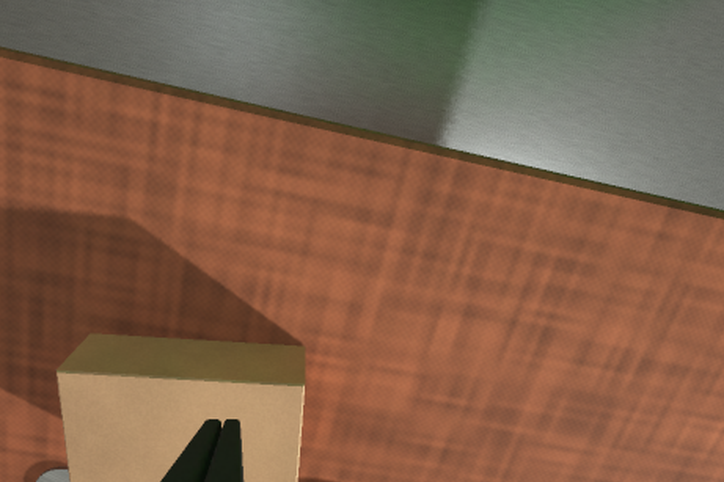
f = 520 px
Q1. how do i move the hand so it points straight at the surface at [514, 321], left/right and up/down
A1. right: 8.9 centimetres, up: 0.3 centimetres

Q2. how do i move the hand so it points straight at the surface at [62, 280], left/right and up/down
A2. left: 6.1 centimetres, up: 1.8 centimetres

Q3. Checking alignment with the block at pixel [167, 401]: does the arm go left or right?
A3. left

Q4. How far are the fingers' ends from the surface at [85, 399]?
A4. 5.6 centimetres

Q5. Looking down the gripper's axis, how far ahead of the tips is the block at pixel [167, 401]?
A5. 3.0 centimetres

Q6. What depth does the camera see the surface at [514, 321] at?
A6. 17.7 centimetres

